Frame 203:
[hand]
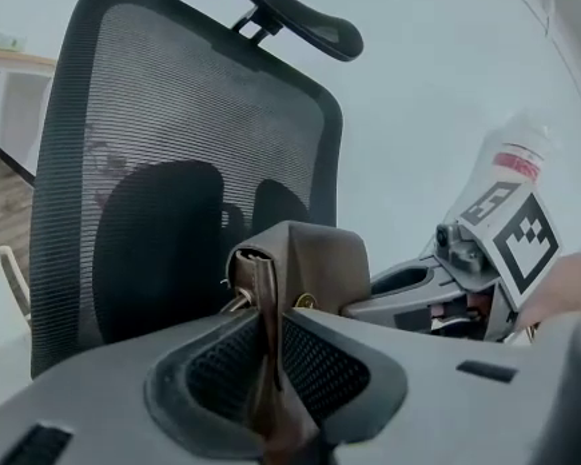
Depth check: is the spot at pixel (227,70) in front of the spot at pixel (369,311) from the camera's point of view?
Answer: No
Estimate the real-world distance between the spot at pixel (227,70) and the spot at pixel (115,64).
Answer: roughly 6.3 in
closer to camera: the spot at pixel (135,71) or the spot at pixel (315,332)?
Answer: the spot at pixel (315,332)
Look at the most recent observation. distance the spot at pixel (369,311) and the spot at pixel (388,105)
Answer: Roughly 27.2 in in a straight line.
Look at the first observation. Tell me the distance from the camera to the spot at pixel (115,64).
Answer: Approximately 4.8 in.
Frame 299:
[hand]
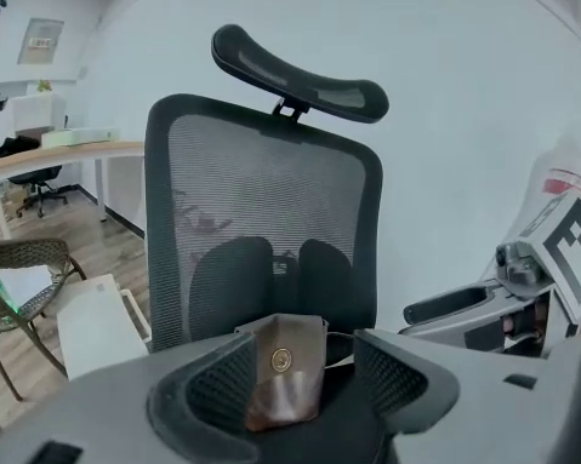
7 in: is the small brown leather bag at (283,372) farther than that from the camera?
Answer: Yes
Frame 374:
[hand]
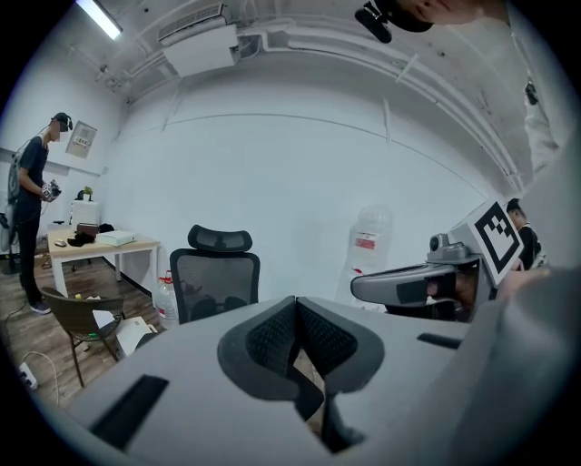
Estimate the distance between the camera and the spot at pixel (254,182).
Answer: 41.7 in from the camera.
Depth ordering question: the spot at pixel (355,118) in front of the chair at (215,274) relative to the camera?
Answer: No
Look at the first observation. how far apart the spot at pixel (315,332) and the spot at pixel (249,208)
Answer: approx 7.8 in
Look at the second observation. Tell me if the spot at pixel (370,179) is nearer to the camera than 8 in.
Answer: No
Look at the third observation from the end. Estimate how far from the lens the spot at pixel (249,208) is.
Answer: It's roughly 10.2 in from the lens.
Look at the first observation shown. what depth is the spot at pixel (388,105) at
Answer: It's roughly 22.5 in from the lens.
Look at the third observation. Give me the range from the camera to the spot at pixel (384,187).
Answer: Roughly 41.3 in from the viewpoint.
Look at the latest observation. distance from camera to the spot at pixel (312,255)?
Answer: About 41.7 in.
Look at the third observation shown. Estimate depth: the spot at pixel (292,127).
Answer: Looks like 41.1 in.
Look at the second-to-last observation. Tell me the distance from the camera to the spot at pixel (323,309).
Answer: The depth is 13.3 in.
